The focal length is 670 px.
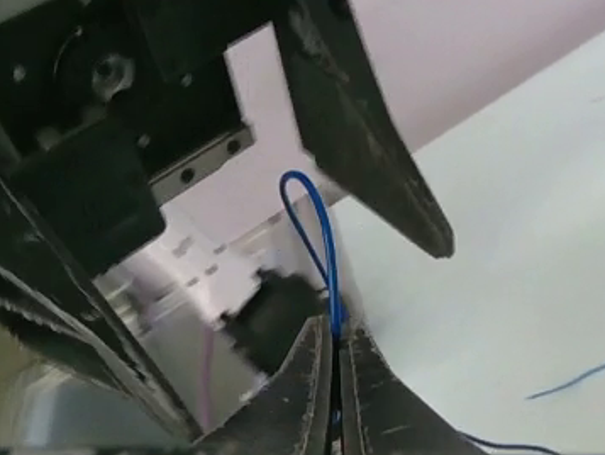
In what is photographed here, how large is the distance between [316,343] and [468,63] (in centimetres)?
77.3

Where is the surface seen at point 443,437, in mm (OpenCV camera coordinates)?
(17, 25, 79)

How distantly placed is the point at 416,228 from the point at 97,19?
11.4 centimetres

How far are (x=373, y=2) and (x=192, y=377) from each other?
0.487 meters

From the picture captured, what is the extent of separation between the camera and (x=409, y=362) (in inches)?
24.11

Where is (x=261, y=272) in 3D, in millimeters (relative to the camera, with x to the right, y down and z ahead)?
(-34, 39, 570)

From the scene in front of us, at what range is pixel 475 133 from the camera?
778 mm

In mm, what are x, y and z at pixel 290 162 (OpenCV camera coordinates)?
(-14, -85, 879)

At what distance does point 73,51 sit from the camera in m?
0.194

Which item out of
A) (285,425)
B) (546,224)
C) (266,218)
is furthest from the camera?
(266,218)

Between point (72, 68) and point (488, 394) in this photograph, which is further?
point (488, 394)

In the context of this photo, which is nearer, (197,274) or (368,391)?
(368,391)

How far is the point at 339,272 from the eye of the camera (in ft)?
2.486

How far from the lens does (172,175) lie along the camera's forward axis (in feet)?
0.750

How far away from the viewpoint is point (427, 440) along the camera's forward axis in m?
0.078

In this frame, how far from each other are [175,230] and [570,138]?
16.36 inches

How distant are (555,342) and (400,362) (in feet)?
0.485

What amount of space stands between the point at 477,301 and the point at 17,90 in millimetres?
498

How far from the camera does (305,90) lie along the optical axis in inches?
8.64

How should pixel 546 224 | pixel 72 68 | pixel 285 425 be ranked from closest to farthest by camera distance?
pixel 285 425
pixel 72 68
pixel 546 224

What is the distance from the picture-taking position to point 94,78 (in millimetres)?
201

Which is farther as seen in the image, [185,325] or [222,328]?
[185,325]

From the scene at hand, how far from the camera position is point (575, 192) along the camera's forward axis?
626 millimetres
